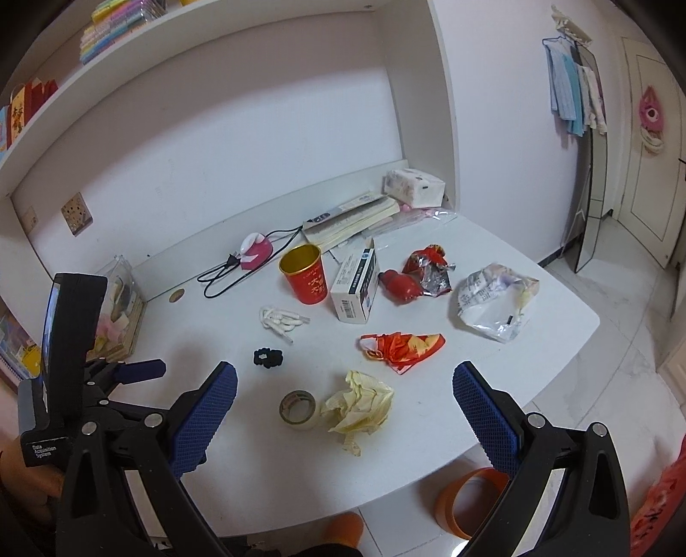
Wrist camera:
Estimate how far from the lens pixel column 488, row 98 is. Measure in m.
I'd estimate 0.584 m.
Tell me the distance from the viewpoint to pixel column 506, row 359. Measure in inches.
10.8 in, roughly.
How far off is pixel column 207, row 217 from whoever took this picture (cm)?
That's 53.8 cm.
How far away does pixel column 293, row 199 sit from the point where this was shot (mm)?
About 581 mm from the camera.
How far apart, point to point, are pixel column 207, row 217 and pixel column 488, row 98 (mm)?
It comes to 905 mm.
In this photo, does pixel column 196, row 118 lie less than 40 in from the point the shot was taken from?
Yes
